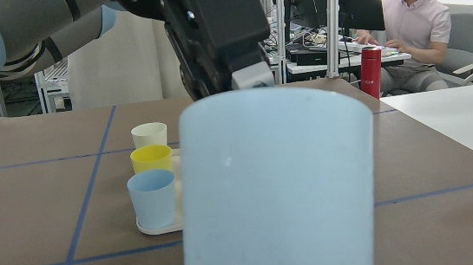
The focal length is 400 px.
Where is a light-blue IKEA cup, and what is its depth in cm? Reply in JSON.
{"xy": [278, 159], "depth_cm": 14.0}
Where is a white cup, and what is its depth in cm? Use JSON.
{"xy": [148, 133], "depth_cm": 90.2}
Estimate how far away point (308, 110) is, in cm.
14.3
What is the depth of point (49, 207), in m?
0.758
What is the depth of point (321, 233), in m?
0.140
